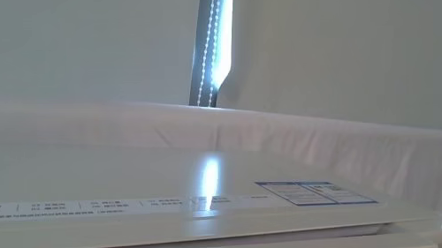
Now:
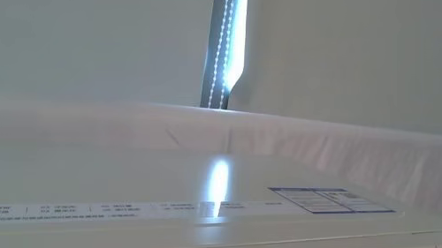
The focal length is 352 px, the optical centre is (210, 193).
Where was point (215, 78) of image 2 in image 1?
[203, 77]
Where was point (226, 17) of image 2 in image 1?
[213, 16]
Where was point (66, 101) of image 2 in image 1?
[54, 103]
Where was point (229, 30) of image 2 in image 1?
[216, 29]
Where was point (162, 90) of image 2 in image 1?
[150, 89]
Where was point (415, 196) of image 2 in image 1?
[402, 188]
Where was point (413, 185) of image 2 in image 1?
[400, 178]
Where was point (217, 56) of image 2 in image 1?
[204, 55]
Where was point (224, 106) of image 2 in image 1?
[213, 104]
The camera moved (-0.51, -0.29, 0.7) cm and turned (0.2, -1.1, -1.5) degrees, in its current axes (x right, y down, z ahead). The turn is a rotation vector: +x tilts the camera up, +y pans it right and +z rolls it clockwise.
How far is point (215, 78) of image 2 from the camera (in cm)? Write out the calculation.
Match in image 1: (203, 77)
Lens distortion: small
Without the rotation = (203, 77) rotated by (-0.2, 1.1, 1.5) degrees = (213, 78)
Parallax in x = 213 - 215 = -2 px, too small to triangulate
Depth ~ 72.9 cm
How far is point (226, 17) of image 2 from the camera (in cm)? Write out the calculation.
Match in image 1: (213, 16)
Lens distortion: small
Without the rotation = (213, 16) rotated by (-0.2, 1.1, 1.5) degrees = (224, 18)
Parallax in x = 224 - 226 = -2 px, too small to triangulate
Depth ~ 69.6 cm
